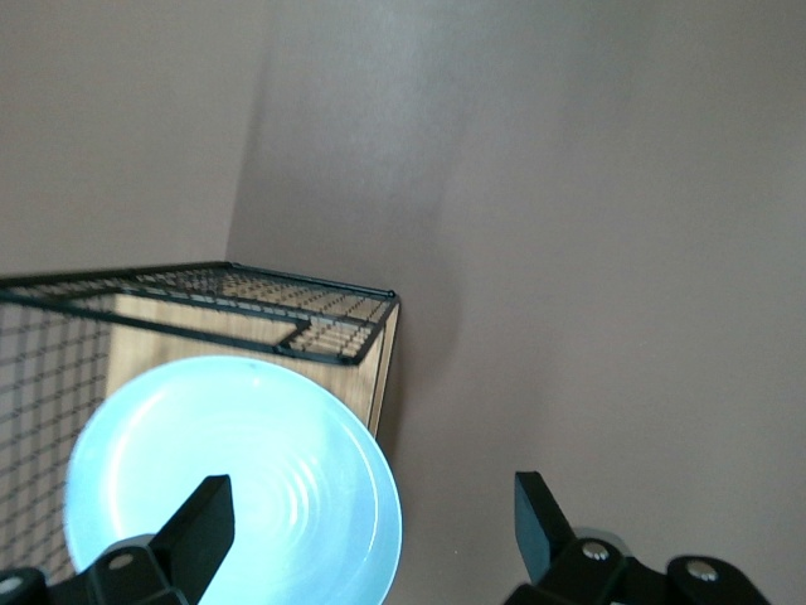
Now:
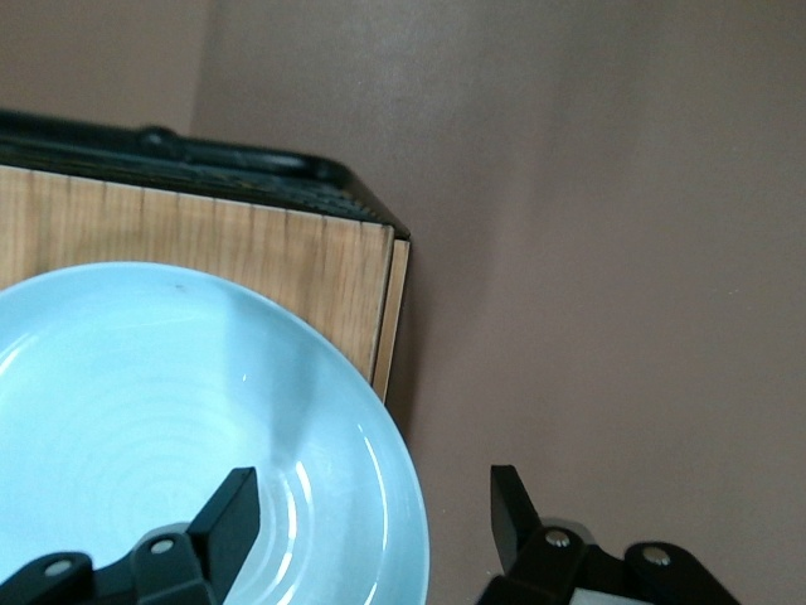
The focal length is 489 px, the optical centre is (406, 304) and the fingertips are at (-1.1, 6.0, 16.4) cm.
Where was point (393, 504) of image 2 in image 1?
[381, 500]
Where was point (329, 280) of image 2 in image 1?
[343, 364]
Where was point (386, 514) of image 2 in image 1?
[377, 506]
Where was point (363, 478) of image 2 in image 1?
[363, 484]
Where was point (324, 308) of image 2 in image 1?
[340, 379]
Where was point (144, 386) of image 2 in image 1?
[230, 427]
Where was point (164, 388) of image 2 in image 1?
[242, 429]
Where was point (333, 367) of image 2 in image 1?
[345, 421]
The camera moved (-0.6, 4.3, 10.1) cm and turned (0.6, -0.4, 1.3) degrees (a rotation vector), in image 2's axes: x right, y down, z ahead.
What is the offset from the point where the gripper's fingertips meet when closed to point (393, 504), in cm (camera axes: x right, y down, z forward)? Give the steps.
Match in image 1: (381, 500)
Lens distortion: small
Corrected for the turn = (381, 500) rotated by (-0.6, 0.4, -1.3) degrees = (389, 506)
Disparity in x = 389 - 393 = -4 px, too small to triangulate
Depth by eye ~ 16.5 cm
Right of the camera = (x - centre x) * depth / focal length = (393 - 406) * 16.5 / 489 = -0.4 cm
Down from the camera = (y - centre y) * depth / focal length = (504 - 304) * 16.5 / 489 = 6.7 cm
Offset = (right, down, depth) - fingertips = (-0.4, 6.7, 16.5) - (-1.1, 6.0, 16.4) = (0.7, 0.7, 0.1) cm
Between the fingers? yes
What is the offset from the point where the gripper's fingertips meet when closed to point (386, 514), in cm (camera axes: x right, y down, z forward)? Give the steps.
Match in image 1: (377, 506)
Lens distortion: small
Corrected for the turn = (377, 506) rotated by (-0.6, 0.4, -1.3) degrees = (385, 513)
Disparity in x = 385 - 386 = -1 px, too small to triangulate
Depth by eye ~ 16.7 cm
Right of the camera = (x - centre x) * depth / focal length = (386 - 406) * 16.7 / 489 = -0.7 cm
Down from the camera = (y - centre y) * depth / focal length = (514 - 304) * 16.7 / 489 = 7.2 cm
Offset = (right, down, depth) - fingertips = (-0.7, 7.2, 16.7) - (-1.1, 6.0, 16.4) = (0.4, 1.2, 0.3) cm
Between the fingers? maybe
